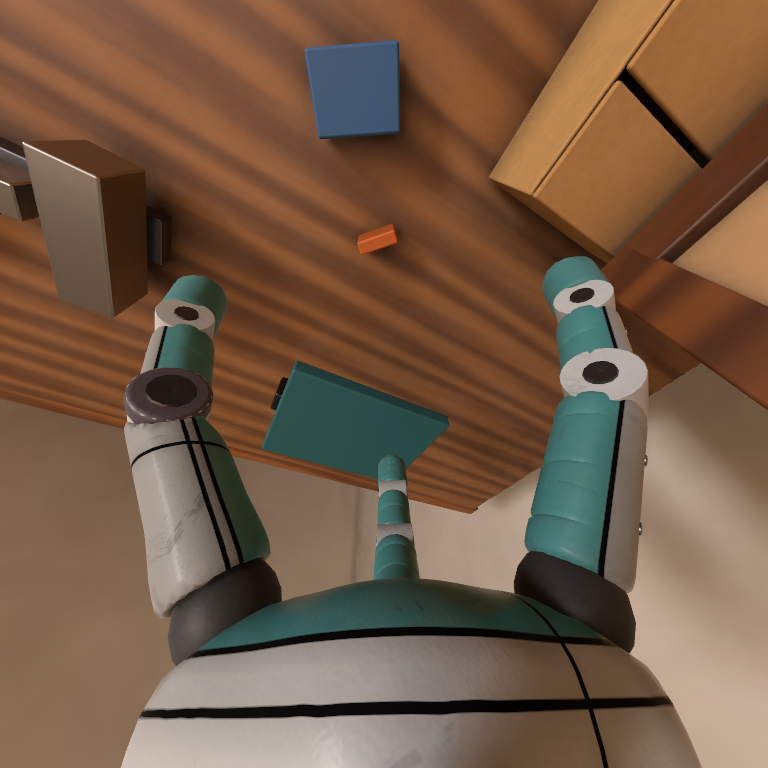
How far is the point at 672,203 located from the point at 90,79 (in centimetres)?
40.5

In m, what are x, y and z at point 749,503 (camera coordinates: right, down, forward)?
(0.561, 0.183, 0.439)

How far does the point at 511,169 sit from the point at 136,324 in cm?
41.7

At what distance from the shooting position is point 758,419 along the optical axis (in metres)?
0.459

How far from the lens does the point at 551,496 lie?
5.0 centimetres

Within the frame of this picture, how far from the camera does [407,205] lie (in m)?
0.262

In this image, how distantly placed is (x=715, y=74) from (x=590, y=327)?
0.202 meters

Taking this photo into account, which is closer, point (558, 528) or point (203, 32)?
point (558, 528)

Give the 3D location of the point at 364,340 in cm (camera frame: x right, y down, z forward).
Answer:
(-2.4, -5.4, 35.7)

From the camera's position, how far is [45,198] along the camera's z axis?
19.4cm

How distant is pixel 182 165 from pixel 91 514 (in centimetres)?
162.7

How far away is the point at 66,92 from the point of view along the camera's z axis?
211mm

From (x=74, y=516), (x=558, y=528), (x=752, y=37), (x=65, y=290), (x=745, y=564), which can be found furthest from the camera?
(x=74, y=516)

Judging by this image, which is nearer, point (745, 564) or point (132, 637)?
point (745, 564)

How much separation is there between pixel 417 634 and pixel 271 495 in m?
1.813

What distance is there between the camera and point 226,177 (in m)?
0.246

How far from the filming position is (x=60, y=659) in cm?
94.4

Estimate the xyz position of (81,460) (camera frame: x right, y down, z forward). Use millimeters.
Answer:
(-1399, 354, 1322)

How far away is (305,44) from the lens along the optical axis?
7.78 inches

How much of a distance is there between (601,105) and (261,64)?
0.224m

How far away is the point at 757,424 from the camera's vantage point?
1.504 ft

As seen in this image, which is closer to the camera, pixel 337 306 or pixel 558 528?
pixel 558 528

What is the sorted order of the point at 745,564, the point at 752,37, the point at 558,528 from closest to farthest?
1. the point at 558,528
2. the point at 752,37
3. the point at 745,564
